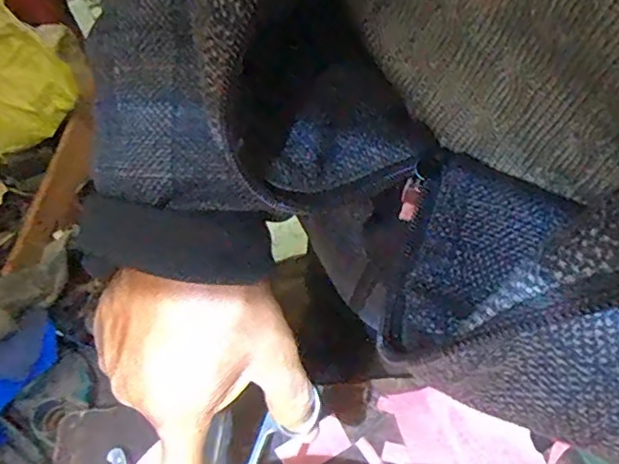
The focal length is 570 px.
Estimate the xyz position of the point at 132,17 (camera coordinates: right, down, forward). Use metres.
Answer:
(-0.075, -0.091, 0.249)

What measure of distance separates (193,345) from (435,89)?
15.9 cm

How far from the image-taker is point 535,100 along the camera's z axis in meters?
0.215

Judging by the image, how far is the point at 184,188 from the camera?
0.813ft

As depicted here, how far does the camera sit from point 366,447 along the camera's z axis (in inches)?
25.73

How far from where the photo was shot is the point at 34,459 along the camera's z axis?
3.915ft

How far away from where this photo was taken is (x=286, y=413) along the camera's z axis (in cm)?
29.8

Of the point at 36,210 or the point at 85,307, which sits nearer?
the point at 85,307

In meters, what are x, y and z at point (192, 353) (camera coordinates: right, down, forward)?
(-0.054, 0.057, 0.269)

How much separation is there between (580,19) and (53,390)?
4.218 feet

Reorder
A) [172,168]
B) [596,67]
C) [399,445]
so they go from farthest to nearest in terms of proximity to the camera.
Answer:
[399,445]
[172,168]
[596,67]

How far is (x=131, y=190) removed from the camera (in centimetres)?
25.4

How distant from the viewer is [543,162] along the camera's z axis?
0.227 metres

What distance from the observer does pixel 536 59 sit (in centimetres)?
20.3

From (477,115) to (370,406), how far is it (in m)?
0.517

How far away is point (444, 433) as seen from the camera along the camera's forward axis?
2.146 feet

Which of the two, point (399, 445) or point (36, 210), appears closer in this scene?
point (399, 445)

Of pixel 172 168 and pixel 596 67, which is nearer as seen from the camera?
pixel 596 67

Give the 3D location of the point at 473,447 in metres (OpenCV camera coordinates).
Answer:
(0.189, 0.249, 0.644)

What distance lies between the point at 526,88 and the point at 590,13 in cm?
4.7

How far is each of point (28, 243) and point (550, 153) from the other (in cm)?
135.0

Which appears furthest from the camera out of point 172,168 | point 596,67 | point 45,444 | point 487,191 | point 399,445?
point 45,444

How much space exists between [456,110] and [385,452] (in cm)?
51.1
